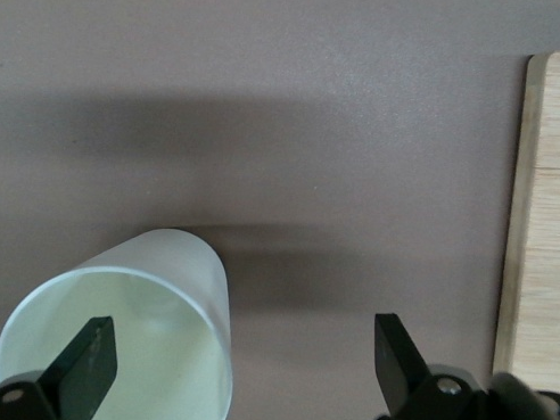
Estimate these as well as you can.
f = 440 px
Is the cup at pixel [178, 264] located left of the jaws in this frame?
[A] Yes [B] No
A
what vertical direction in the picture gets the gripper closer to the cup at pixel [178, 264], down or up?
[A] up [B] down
A
